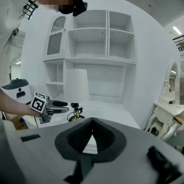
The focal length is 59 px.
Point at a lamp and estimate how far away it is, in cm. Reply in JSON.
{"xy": [76, 88], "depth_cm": 29.2}
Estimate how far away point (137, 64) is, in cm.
45.9
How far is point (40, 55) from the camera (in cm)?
51.2
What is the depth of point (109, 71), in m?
0.742
